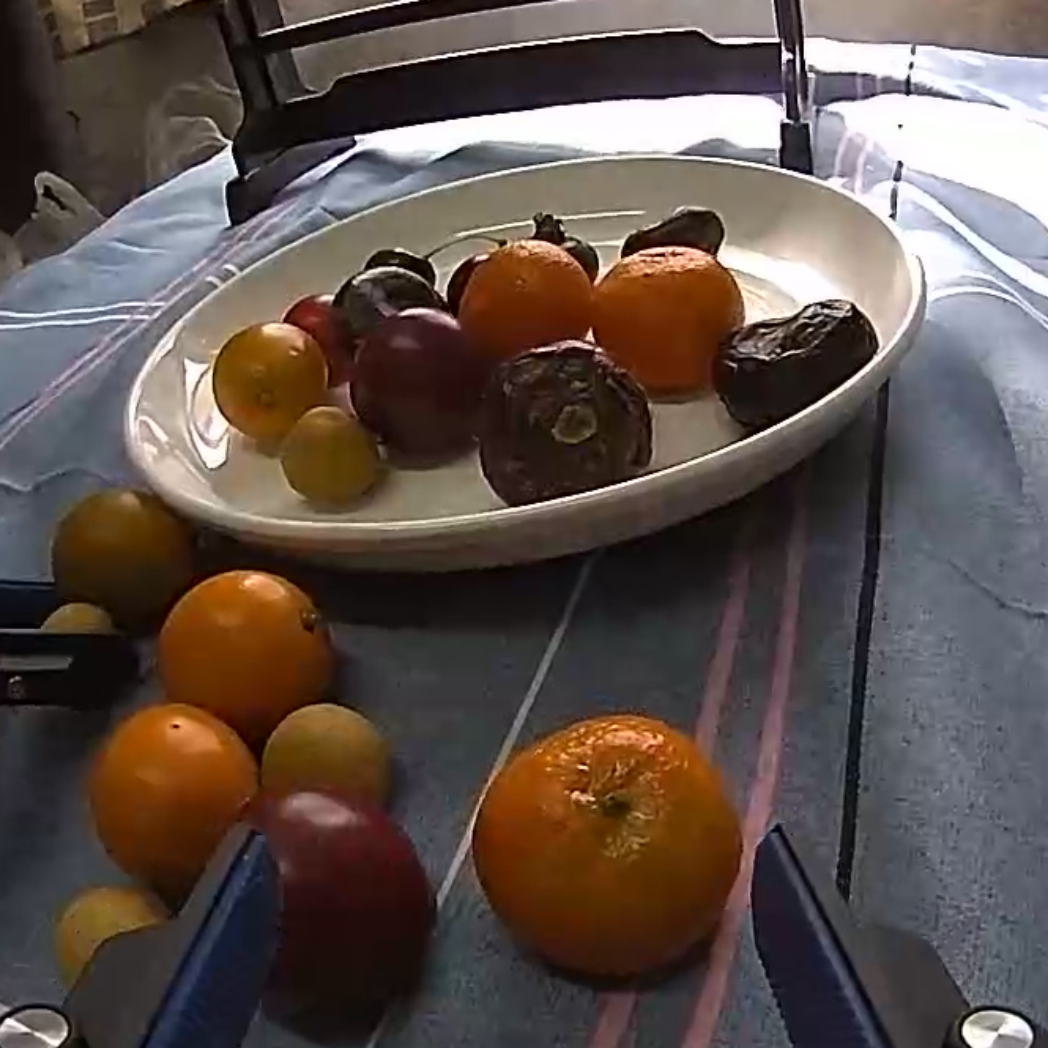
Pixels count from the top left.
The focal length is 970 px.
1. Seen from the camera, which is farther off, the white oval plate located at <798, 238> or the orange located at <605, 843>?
The white oval plate is the farther one.
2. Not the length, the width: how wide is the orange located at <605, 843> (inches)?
Looks like 1.6 inches.
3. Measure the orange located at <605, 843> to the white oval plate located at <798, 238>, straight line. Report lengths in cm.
I get 26.1 centimeters.
